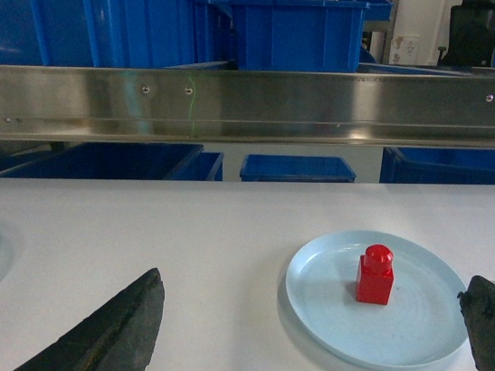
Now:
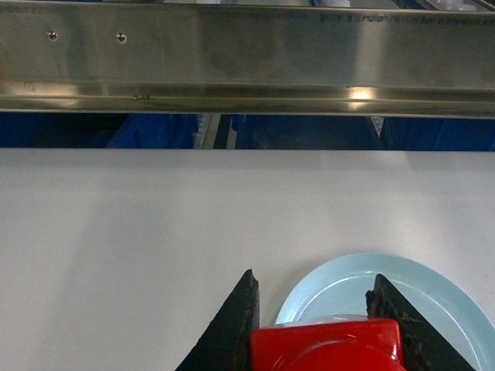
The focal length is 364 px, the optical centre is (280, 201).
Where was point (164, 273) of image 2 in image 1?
[203, 248]
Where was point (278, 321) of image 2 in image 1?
[291, 264]
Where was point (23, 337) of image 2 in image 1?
[100, 282]
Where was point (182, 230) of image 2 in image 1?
[216, 225]
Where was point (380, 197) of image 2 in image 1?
[365, 208]
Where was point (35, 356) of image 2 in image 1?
[110, 292]
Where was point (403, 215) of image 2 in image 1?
[383, 218]
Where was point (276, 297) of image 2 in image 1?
[288, 260]
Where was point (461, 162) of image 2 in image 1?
[427, 189]
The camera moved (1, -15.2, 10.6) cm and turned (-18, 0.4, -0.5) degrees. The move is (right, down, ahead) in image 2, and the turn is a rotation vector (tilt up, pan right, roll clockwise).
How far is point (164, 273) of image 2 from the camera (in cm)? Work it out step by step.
In image 1: (203, 248)
Lens distortion: small
With the camera's turn undone = (203, 248) rotated by (18, -0.4, 0.5) degrees = (200, 132)
Disparity in y = 132 - 273 = -141 px
Pixels from centre = 132 - 201 = -69 px
Depth = (focal length * move down - pixels from centre * move ahead) / disparity = (364 * (-15.2) - (-69) * 10.6) / (-141) = (-5532.8 - (-731.4)) / (-141) = -4801.4 / (-141) = 34.1 cm
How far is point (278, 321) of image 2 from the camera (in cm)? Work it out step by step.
In image 1: (291, 264)
Lens distortion: small
With the camera's turn undone = (291, 264) rotated by (18, -0.4, 0.5) degrees = (288, 149)
Disparity in y = 149 - 321 = -172 px
Pixels from centre = 149 - 201 = -52 px
Depth = (focal length * move down - pixels from centre * move ahead) / disparity = (364 * (-15.2) - (-52) * 10.6) / (-172) = (-5532.8 - (-551.2)) / (-172) = -4981.6 / (-172) = 29.0 cm
